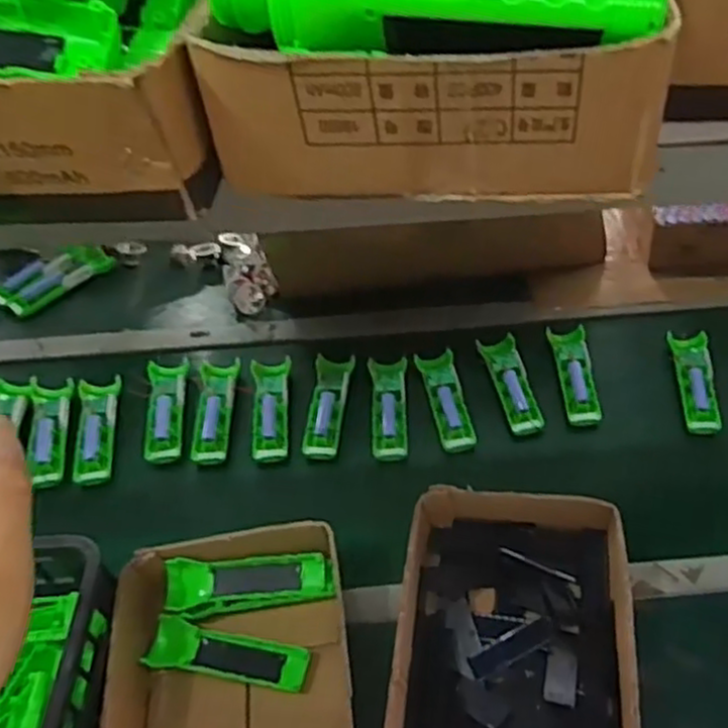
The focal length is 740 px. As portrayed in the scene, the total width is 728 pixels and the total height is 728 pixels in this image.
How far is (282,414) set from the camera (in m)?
0.989

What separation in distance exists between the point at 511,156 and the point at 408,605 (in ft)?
1.684

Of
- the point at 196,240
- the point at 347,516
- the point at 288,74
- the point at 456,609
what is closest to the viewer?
the point at 288,74

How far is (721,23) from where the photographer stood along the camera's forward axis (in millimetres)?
353

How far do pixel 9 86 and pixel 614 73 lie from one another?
248 millimetres

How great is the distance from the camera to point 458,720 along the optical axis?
674 millimetres

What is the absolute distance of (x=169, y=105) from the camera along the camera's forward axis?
346 millimetres

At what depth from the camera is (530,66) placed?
0.315 meters

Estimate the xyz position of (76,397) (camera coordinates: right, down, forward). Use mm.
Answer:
(-376, 50, 1057)

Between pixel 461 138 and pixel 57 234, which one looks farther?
pixel 57 234

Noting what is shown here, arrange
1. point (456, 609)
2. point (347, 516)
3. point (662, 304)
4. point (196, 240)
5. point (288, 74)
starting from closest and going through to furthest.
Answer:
point (288, 74), point (456, 609), point (347, 516), point (662, 304), point (196, 240)

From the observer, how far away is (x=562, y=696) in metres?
0.665

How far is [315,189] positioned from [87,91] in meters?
0.106

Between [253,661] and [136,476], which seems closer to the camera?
[253,661]

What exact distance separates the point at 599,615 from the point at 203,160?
59.8cm

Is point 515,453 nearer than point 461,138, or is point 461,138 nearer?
point 461,138

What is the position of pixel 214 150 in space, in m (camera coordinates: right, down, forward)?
(-0.068, -0.100, 0.377)

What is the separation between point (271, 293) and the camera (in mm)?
1169

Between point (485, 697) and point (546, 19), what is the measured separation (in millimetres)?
607

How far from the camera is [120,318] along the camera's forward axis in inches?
47.66

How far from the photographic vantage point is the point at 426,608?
0.773 meters

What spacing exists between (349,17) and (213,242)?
960mm

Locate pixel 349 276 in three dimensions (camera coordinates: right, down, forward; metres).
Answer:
(-0.013, -0.118, 1.049)
